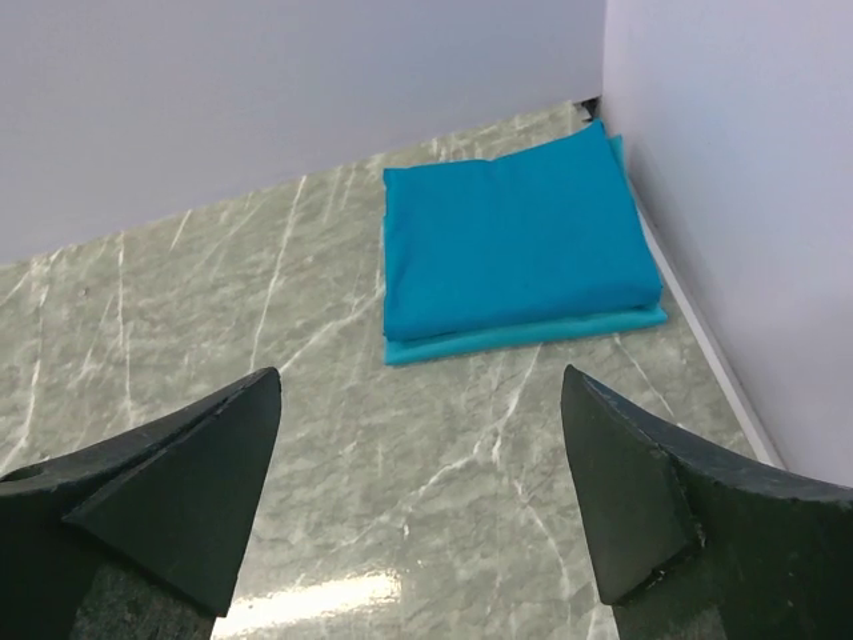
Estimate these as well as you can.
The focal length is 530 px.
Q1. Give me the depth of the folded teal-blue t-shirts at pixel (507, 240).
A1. About 46.6 cm.

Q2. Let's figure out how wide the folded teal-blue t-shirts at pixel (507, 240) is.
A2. About 22.4 cm.

